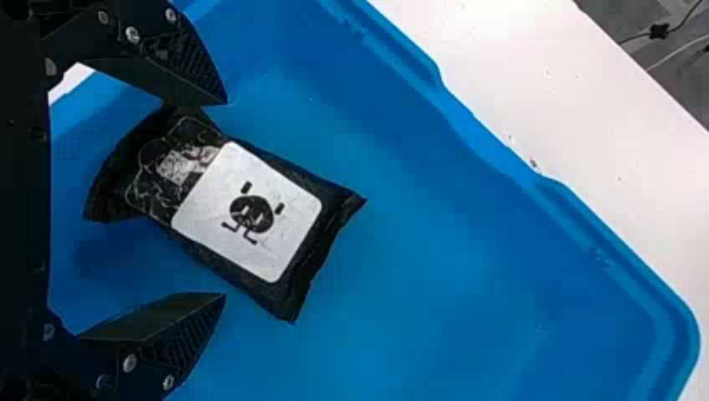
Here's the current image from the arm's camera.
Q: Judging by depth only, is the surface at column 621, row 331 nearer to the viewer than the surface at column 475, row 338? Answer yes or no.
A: yes
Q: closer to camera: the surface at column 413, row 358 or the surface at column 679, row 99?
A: the surface at column 413, row 358
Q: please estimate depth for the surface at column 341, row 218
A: approximately 226 millimetres
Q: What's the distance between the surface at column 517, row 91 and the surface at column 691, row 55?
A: approximately 1581 millimetres
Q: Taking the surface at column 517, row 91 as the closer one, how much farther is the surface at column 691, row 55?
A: approximately 1037 millimetres
